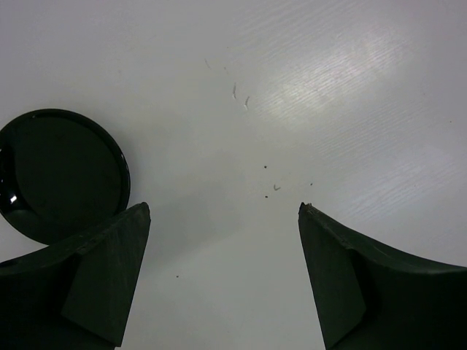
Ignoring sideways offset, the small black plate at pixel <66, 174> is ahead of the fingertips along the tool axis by 118 mm.
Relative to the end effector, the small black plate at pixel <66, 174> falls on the left.
